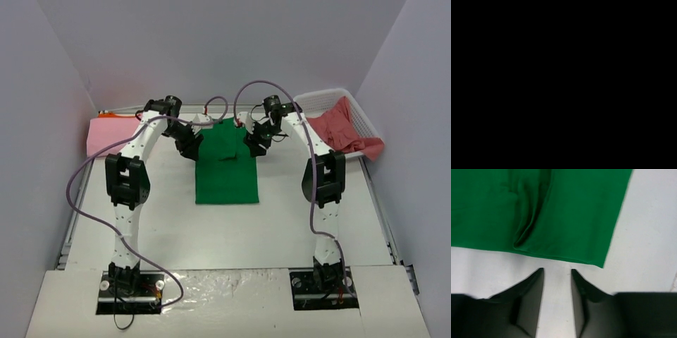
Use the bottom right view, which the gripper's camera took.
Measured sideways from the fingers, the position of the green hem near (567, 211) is 14mm right.
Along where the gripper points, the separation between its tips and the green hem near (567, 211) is 127mm.
